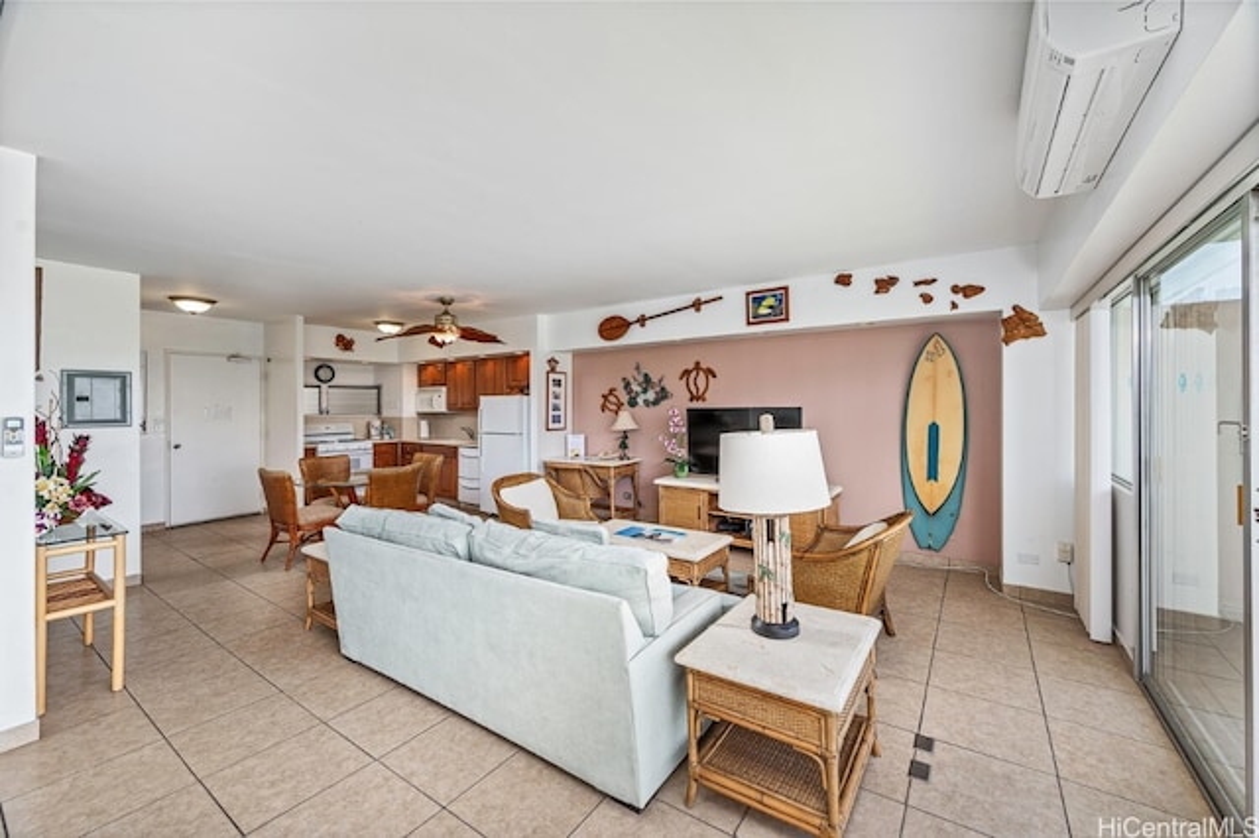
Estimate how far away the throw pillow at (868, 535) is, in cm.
281.1
